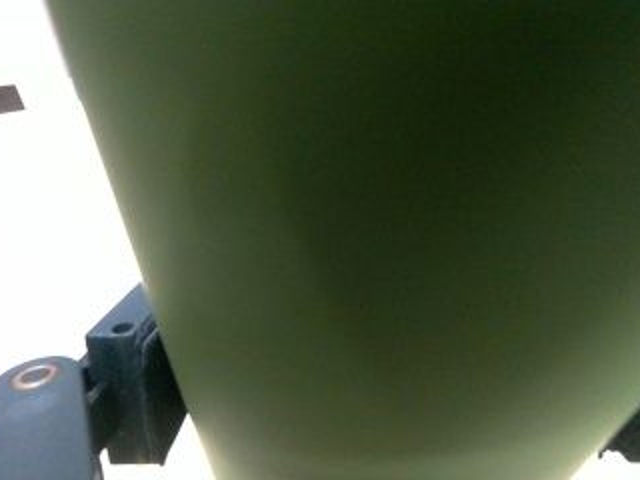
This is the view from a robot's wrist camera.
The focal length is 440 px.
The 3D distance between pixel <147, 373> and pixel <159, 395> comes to 6 mm.
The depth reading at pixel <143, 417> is 73 mm.
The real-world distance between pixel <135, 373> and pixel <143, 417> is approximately 9 mm.
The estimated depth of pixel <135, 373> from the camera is 70 mm.
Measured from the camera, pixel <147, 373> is 72 mm away.
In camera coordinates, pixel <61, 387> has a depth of 64 mm.
